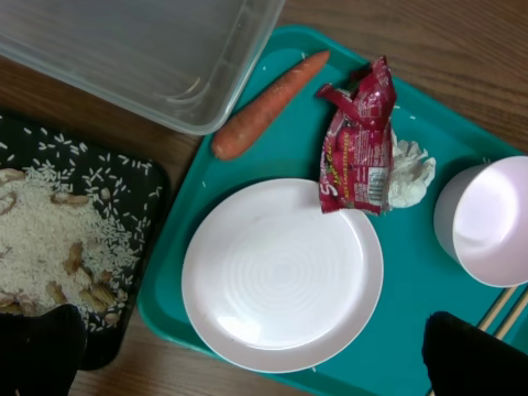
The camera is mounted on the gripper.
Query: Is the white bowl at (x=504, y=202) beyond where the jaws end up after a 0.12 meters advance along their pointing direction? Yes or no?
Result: Yes.
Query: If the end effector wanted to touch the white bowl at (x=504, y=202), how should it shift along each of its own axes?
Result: Using the gripper's own axes, the move from the fingertips to the white bowl at (x=504, y=202) is 0.256 meters to the right, 0.091 meters down and 0.254 meters forward.
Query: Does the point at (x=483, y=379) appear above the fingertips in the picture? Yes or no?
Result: No.
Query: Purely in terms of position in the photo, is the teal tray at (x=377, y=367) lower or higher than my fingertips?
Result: In the photo, the teal tray at (x=377, y=367) appears lower than the fingertips.
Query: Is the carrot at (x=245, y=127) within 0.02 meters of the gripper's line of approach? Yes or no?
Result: Yes.
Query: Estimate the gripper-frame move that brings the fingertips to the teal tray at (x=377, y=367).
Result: For the tool tip to get to the teal tray, move it 0.132 meters to the right, 0.257 meters down and 0.191 meters forward.
